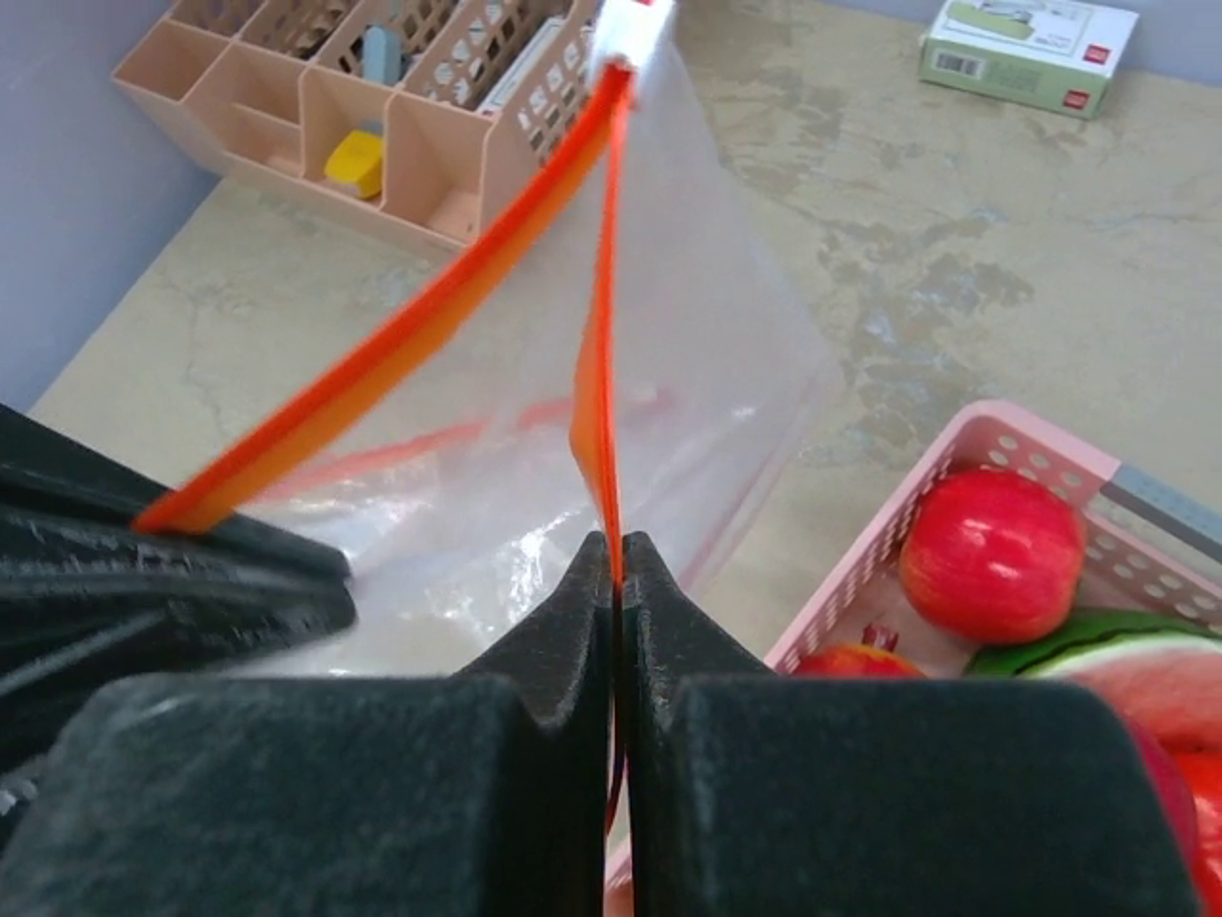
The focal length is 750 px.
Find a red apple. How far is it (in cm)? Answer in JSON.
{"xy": [995, 549], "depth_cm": 31.0}
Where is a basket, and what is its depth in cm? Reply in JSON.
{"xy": [1121, 501], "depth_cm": 31.1}
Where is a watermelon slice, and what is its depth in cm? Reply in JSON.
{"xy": [1152, 663], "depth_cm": 29.7}
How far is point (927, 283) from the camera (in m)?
0.448
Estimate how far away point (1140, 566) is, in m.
0.333
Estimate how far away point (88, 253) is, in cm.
58.9
